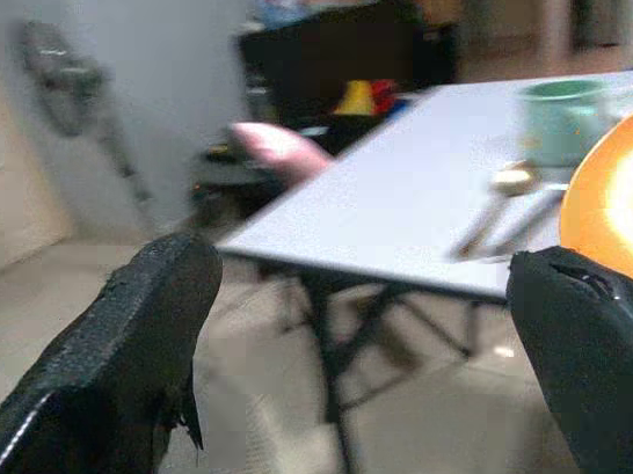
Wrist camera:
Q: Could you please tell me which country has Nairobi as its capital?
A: Kenya
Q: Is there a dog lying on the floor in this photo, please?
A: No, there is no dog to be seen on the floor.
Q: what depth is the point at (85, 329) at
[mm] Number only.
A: 65
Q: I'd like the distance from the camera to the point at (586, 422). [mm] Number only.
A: 74
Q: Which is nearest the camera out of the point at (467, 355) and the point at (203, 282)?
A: point at (203, 282)
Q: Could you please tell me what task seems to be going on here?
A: The gripper seems to be handling or moving tableware at a white table, though the exact step is unclear.
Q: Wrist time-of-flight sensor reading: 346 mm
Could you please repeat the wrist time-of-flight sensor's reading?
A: 346 mm
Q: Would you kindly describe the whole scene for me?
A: Two dark gripper fingers frame a blurry indoor view of a white table with dark folding-style legs on a pale floor. On the table are a light green mug, a spoon and another utensil, with a bright orange object at the right edge. In the background there are a fan, a pink object and some dark furniture.
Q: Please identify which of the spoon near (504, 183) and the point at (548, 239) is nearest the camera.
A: point at (548, 239)
